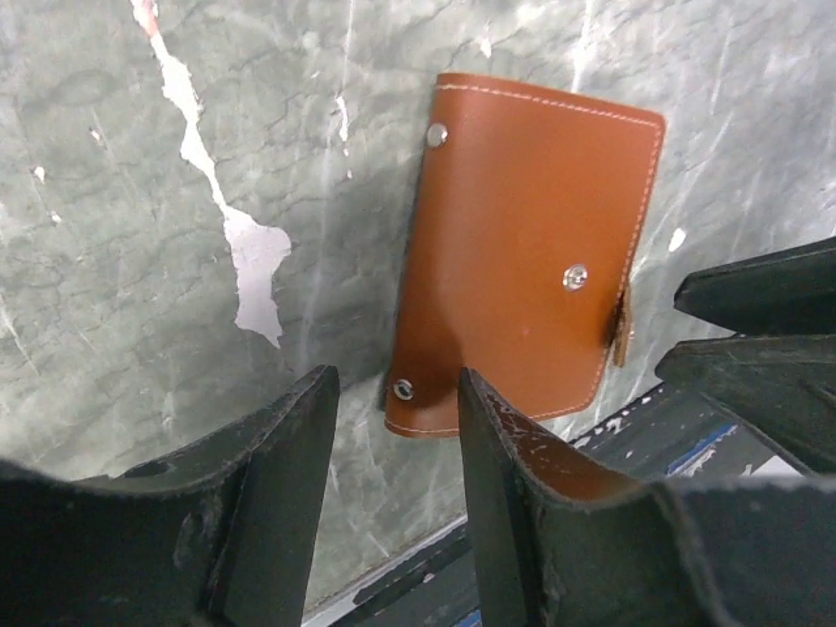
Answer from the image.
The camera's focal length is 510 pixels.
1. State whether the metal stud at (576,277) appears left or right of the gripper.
right
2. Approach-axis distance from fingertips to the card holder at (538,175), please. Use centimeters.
4.1 cm
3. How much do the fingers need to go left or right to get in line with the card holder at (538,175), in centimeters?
3.3 cm right
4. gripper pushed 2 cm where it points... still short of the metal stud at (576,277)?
yes
